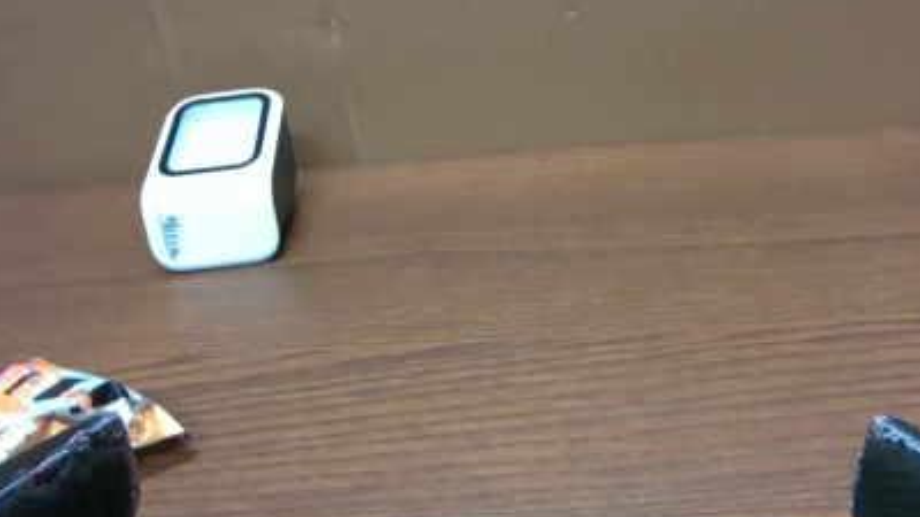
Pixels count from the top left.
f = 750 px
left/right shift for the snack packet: 0.214 meters left.
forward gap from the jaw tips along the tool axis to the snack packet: 0.203 meters.
